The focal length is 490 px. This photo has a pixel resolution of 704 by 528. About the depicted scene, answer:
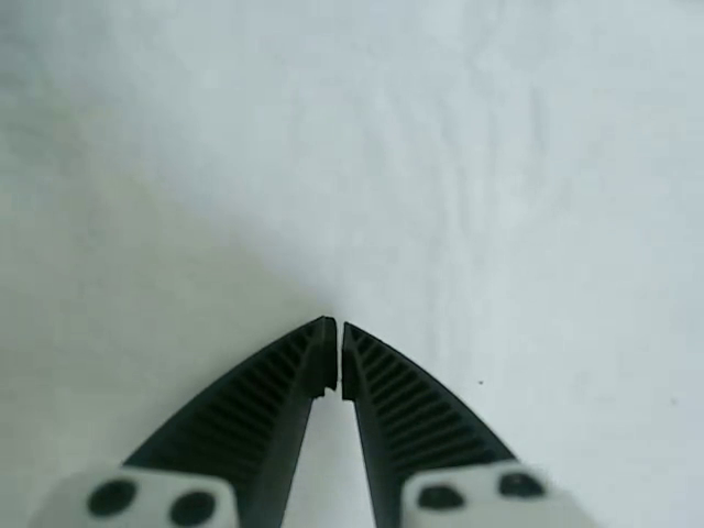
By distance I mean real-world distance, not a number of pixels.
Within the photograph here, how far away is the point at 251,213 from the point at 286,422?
5.3cm

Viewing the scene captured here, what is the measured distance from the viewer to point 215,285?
124mm

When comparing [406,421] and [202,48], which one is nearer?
[406,421]

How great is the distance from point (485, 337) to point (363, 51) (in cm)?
7.8

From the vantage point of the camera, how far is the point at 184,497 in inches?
2.82

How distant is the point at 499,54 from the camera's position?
0.404ft

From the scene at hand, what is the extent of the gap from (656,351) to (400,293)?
7.2 cm

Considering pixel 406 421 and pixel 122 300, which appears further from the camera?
pixel 122 300

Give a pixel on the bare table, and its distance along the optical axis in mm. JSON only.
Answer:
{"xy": [440, 132], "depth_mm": 124}

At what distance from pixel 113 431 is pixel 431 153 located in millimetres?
107

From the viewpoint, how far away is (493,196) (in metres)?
0.127

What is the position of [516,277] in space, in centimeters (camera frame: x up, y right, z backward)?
(-0.3, 4.0, -12.9)

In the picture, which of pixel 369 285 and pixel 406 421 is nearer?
pixel 406 421

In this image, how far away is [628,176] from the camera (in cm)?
12.9

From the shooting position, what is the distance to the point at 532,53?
0.124 meters

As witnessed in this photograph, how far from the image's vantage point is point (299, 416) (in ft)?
0.349

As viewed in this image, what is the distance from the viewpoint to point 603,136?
12.7cm

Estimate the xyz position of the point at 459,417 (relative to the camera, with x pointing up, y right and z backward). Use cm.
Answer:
(-2.9, 1.8, -9.3)
